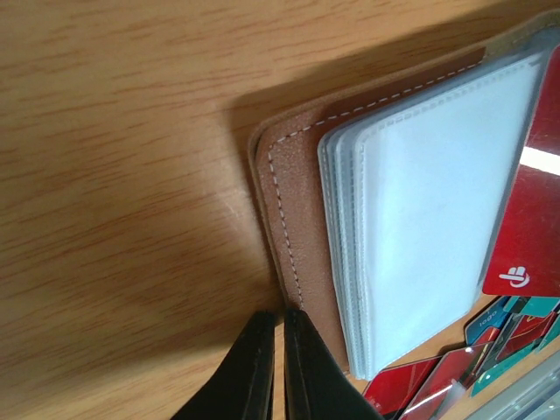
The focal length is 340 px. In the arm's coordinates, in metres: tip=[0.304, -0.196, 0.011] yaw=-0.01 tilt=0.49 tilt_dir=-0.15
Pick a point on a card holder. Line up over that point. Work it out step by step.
Card holder: pixel (284, 142)
Spot straight below the gripper: (276, 324)
Error right in the picture ≈ -0.001 m
Error up in the picture ≈ 0.055 m
Picture right, in the arm's axes = (cos(yaw), sin(yaw)) = (cos(-0.01), sin(-0.01)) = (1.000, -0.010)
Picture up, in the arm's axes = (-sin(yaw), cos(yaw)) = (0.010, 1.000)
Move = error right * picture right + error up * picture up = -0.001 * (1.000, -0.010) + 0.055 * (0.010, 1.000) = (0.000, 0.055) m
New position = tip + move = (0.304, -0.196) + (0.000, 0.055) = (0.304, -0.141) m
Length of the move = sqrt(0.000^2 + 0.055^2) = 0.055 m
Lined up to begin with (within 0.02 m)? 0.055 >= 0.02, so no
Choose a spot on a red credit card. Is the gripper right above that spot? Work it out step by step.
Red credit card: pixel (523, 269)
Spot straight below the gripper: (276, 324)
Error right in the picture ≈ 0.090 m
Error up in the picture ≈ -0.003 m
Picture right, in the arm's axes = (cos(yaw), sin(yaw)) = (cos(-0.01), sin(-0.01)) = (1.000, -0.010)
Picture up, in the arm's axes = (-sin(yaw), cos(yaw)) = (0.010, 1.000)
Move = error right * picture right + error up * picture up = 0.090 * (1.000, -0.010) + (-0.003) * (0.010, 1.000) = (0.090, -0.004) m
New position = tip + move = (0.304, -0.196) + (0.090, -0.004) = (0.394, -0.200) m
Length of the move = sqrt(0.090^2 + (-0.004)^2) = 0.090 m
Lined up (within 0.02 m)? 0.090 >= 0.02, so no
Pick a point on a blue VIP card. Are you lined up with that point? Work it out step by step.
Blue VIP card: pixel (494, 315)
Spot straight below the gripper: (276, 324)
Error right in the picture ≈ 0.127 m
Error up in the picture ≈ -0.060 m (as if seen from straight overhead; perspective puts the point's pixel above the landing spot)
Picture right, in the arm's axes = (cos(yaw), sin(yaw)) = (cos(-0.01), sin(-0.01)) = (1.000, -0.010)
Picture up, in the arm's axes = (-sin(yaw), cos(yaw)) = (0.010, 1.000)
Move = error right * picture right + error up * picture up = 0.127 * (1.000, -0.010) + (-0.060) * (0.010, 1.000) = (0.126, -0.061) m
New position = tip + move = (0.304, -0.196) + (0.126, -0.061) = (0.430, -0.257) m
Length of the move = sqrt(0.126^2 + (-0.061)^2) = 0.140 m
Lined up (within 0.02 m)? 0.140 >= 0.02, so no
